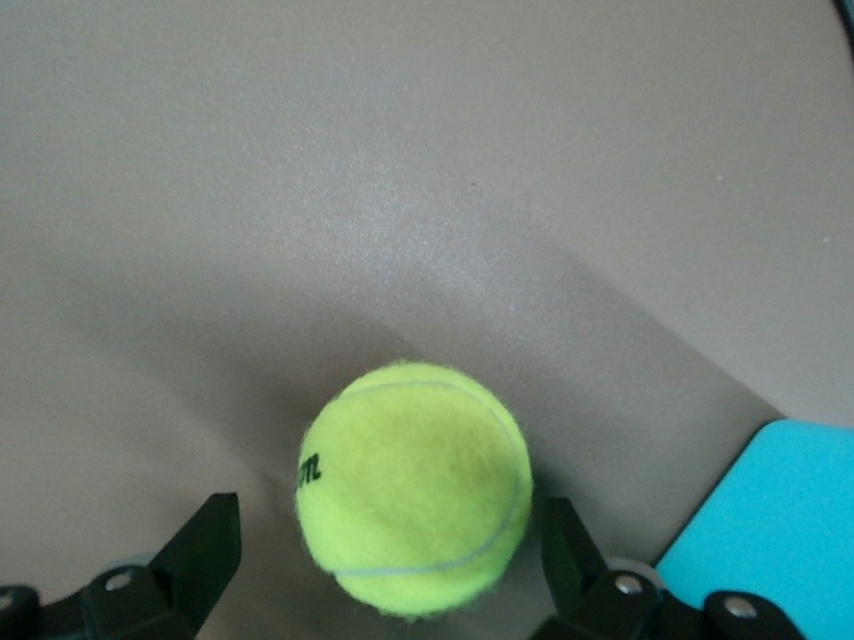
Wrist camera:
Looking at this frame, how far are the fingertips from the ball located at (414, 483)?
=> Roughly 3.8 centimeters.
